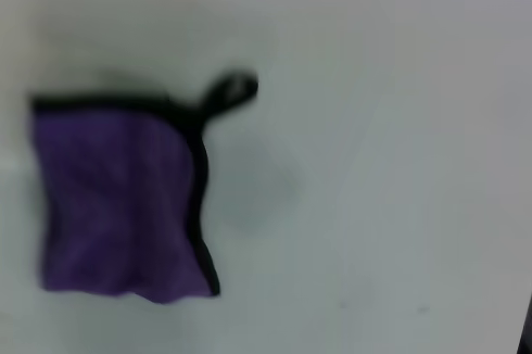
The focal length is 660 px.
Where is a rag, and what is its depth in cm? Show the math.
Pixel: (123, 203)
Edges: (144, 96), (157, 302)
Size in pixels = sqrt((157 - 144)^2 + (302 - 96)^2) = 206 px
Real size ≈ 12.5 cm
Distance from the camera = focal length * real size / size in pixels = 660 * 12.5 / 206 = 40.0 cm
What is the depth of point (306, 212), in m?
0.431
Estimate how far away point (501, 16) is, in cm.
42.5
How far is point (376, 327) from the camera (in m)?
0.461
